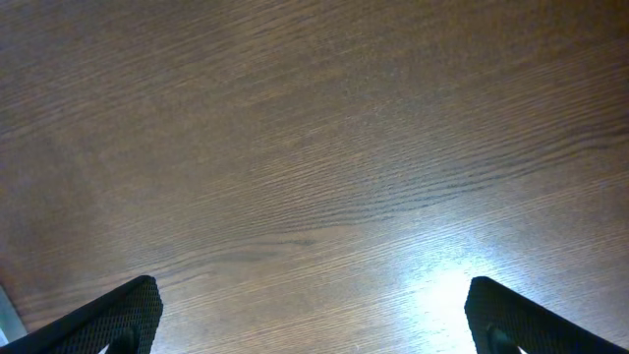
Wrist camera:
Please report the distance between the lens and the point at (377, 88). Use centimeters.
26.5 cm.
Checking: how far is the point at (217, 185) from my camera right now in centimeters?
28.5 cm.
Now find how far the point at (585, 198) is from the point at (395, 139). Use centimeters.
17.6 cm.
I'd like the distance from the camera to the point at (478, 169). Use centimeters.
27.5 cm.
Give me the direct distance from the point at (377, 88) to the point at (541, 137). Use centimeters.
14.5 cm.
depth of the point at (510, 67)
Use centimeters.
25.9 cm.
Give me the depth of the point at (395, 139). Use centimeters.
27.2 cm.
